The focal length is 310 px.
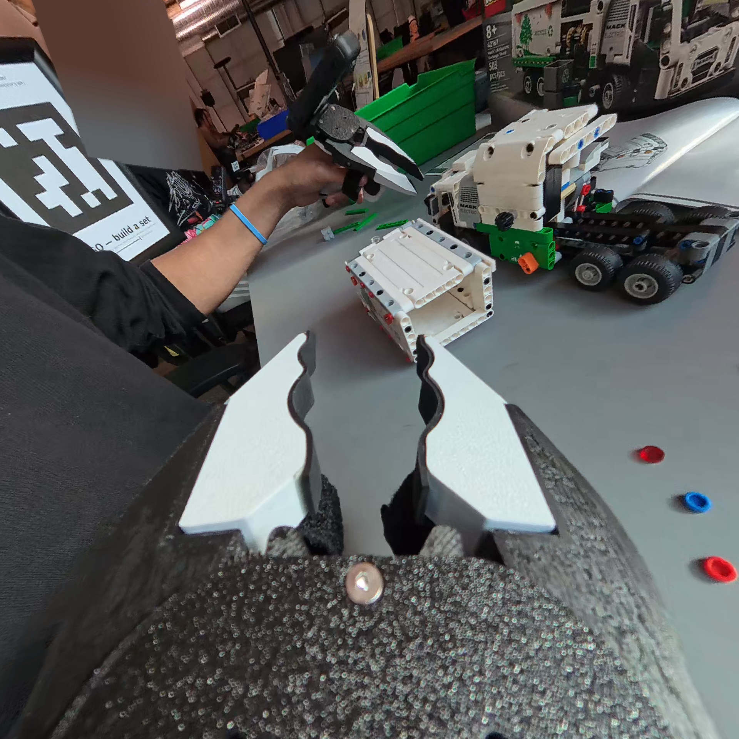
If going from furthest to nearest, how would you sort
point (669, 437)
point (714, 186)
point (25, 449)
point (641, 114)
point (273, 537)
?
point (641, 114)
point (714, 186)
point (25, 449)
point (669, 437)
point (273, 537)

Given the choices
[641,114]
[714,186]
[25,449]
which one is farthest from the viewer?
[641,114]

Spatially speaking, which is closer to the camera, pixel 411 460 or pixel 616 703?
pixel 616 703

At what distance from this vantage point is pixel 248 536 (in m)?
0.06

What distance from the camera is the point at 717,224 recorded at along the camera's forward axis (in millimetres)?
178

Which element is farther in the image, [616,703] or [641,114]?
[641,114]

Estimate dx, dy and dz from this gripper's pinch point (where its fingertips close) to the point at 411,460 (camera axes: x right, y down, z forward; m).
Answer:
(0.027, 0.072, 0.040)

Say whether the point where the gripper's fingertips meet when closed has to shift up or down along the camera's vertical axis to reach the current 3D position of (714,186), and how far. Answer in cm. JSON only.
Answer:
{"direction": "up", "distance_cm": 12.1}

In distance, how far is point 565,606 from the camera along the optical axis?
0.05 m

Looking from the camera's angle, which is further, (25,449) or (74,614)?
(25,449)

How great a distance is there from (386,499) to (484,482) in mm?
124

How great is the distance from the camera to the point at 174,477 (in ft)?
0.23

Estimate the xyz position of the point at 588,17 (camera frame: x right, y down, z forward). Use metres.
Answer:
(0.250, -0.402, 0.354)

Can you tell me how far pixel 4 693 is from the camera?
5.60 inches

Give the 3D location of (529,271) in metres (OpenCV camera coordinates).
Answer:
(0.127, -0.078, 0.247)

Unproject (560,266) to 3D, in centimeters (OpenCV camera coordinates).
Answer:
(15.7, -8.5, 25.6)

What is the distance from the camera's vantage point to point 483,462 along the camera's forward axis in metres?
0.07

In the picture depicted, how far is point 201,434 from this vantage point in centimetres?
8.2

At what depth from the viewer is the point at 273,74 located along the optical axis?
3258 mm

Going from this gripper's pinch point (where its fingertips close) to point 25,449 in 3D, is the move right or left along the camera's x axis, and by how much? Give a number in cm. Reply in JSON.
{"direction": "left", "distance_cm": 21.2}

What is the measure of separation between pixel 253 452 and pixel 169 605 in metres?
0.03

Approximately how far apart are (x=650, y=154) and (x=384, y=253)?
26.7 centimetres

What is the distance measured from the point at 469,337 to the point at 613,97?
399 millimetres

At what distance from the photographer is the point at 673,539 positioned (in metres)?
0.12

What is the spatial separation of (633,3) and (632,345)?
0.40 metres

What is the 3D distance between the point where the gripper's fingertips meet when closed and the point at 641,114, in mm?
478

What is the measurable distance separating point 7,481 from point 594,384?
1.122 ft
